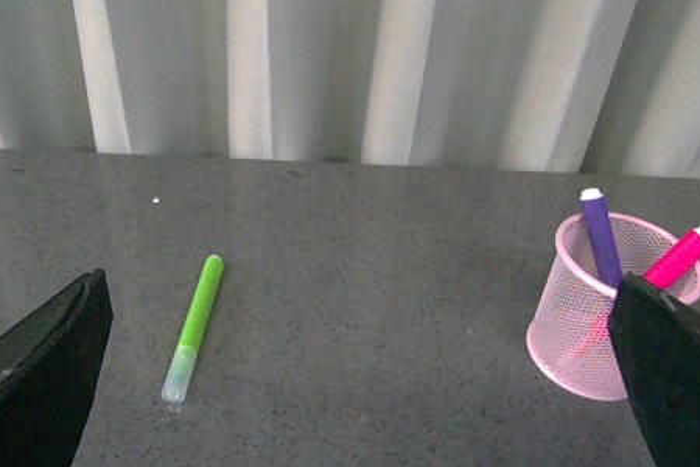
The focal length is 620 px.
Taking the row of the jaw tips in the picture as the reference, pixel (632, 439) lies below it.
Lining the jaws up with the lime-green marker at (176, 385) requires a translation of 0.088 m left and 0.255 m down.
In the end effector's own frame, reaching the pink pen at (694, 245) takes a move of 0.223 m right, 0.149 m down and 0.211 m forward.
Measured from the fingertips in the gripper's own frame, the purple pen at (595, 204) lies 0.169 m right, 0.134 m down and 0.231 m forward.
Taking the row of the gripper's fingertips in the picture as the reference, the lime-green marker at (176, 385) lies below it.
